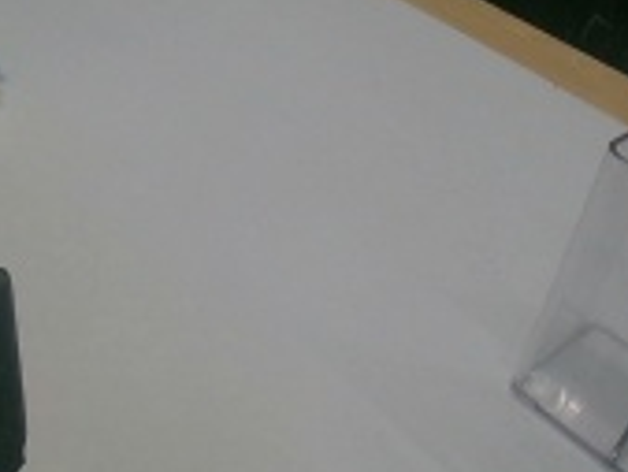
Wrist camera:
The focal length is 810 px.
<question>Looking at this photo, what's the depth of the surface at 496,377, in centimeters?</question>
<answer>Approx. 29.1 cm</answer>
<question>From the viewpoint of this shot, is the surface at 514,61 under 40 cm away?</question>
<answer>No</answer>
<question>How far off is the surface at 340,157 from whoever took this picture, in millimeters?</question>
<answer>Approx. 389 mm</answer>
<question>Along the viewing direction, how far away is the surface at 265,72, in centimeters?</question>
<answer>Approx. 44.6 cm</answer>
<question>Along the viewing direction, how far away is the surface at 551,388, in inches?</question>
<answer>Approx. 10.9 in</answer>
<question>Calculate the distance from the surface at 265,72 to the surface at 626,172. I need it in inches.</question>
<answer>Approx. 10.2 in</answer>
